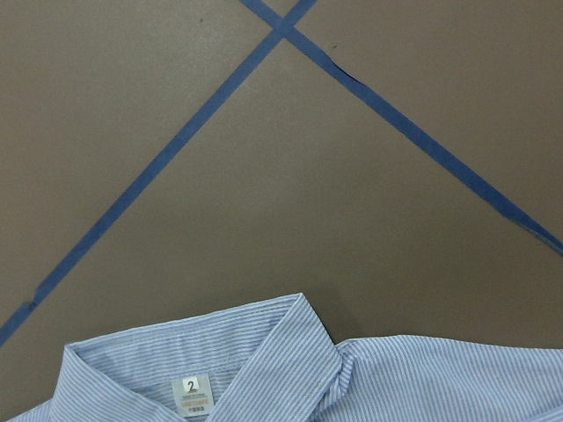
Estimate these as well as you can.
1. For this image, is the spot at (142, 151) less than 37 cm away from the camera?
Yes
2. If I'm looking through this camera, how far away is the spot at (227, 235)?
26.9 cm
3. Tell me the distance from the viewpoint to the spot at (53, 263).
28.5 cm
